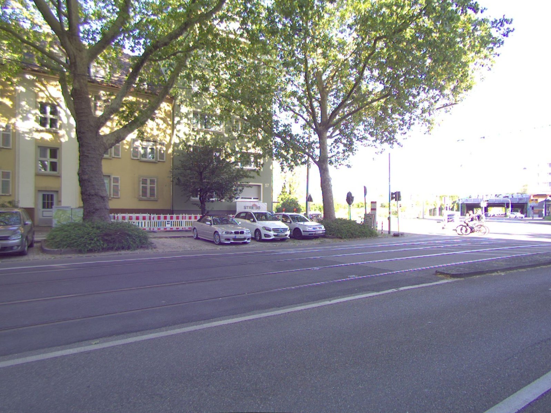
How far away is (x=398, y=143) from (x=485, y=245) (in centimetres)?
1362

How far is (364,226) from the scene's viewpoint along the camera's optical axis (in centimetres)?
2152

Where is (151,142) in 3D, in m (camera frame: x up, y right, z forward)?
(4.99, -10.10, 26.99)

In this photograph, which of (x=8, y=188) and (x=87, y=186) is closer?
(x=87, y=186)

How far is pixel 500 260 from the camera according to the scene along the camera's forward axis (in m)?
9.43

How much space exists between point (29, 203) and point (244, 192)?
1675cm

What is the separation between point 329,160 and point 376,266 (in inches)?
749

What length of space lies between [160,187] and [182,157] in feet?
9.63

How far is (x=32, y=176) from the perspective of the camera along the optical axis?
860 inches

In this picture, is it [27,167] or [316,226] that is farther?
[27,167]

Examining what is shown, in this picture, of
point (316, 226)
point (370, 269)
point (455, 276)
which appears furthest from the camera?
point (316, 226)

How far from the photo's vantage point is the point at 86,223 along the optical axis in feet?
43.3

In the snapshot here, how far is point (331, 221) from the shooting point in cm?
2110

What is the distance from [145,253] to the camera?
35.8 feet

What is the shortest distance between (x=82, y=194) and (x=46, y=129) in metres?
12.4

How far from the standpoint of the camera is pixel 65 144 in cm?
2294

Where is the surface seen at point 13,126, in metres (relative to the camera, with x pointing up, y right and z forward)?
(5.07, -17.20, 21.33)

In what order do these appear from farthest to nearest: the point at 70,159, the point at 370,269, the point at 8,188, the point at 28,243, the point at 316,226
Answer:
the point at 70,159, the point at 8,188, the point at 316,226, the point at 28,243, the point at 370,269

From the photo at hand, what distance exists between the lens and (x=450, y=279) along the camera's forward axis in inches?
288

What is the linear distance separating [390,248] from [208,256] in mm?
7016

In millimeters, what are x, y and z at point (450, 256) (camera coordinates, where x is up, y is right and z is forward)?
(-1512, 5467, 10975)

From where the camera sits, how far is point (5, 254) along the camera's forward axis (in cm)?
1072

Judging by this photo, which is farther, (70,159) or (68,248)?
(70,159)
